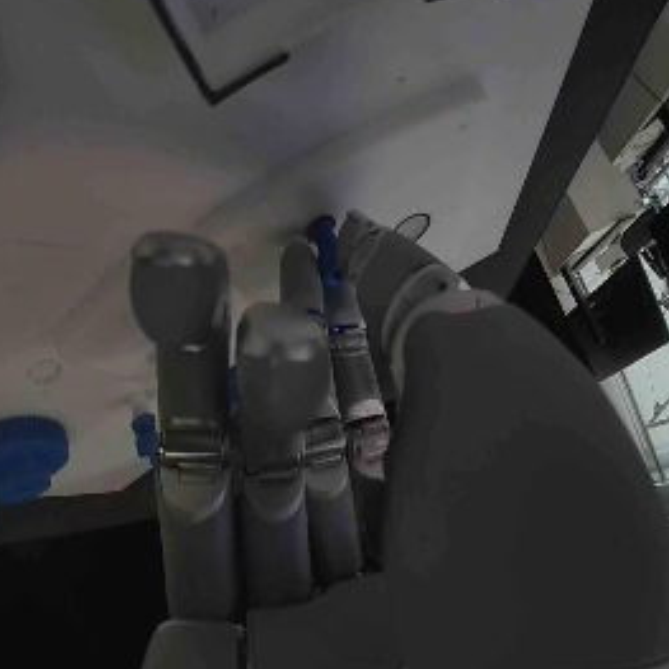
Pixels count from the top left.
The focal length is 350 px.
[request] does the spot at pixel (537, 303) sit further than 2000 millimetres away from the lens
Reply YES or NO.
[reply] NO
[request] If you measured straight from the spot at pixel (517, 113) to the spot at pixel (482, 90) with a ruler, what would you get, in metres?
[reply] 0.031 metres
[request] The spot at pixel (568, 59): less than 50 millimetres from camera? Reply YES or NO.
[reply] NO
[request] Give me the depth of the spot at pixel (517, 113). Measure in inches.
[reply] 5.0 inches
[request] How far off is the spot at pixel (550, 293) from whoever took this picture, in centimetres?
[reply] 122.5 centimetres
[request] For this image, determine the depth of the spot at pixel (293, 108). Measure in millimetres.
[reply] 95 millimetres
